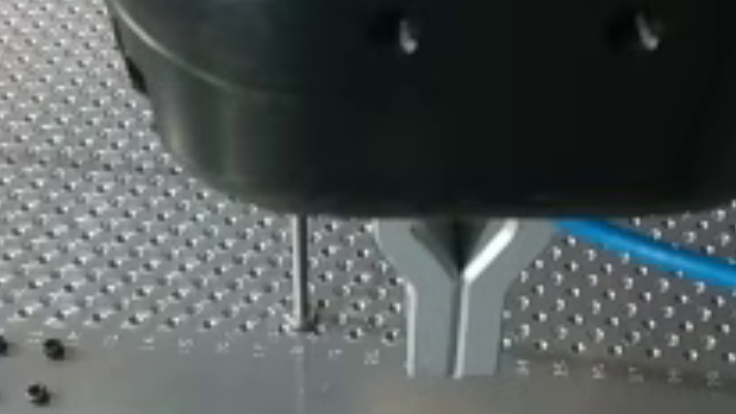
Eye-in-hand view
Query: Do you think pixel column 291, row 394 or pixel column 66, row 51 is closer to the camera?
Result: pixel column 291, row 394
Query: What's the camera's distance to pixel column 58, row 280 in cm? Digits only.
Result: 60.6
Query: Of pixel column 294, row 397 and pixel column 91, row 155, which has the smaller depth?
Result: pixel column 294, row 397
Query: Depth of pixel column 280, row 287 from the viewer in cm? Digits only.
Result: 60.7
Query: What depth does the camera see pixel column 548, row 397 at in cm? Digits only.
Result: 55.7
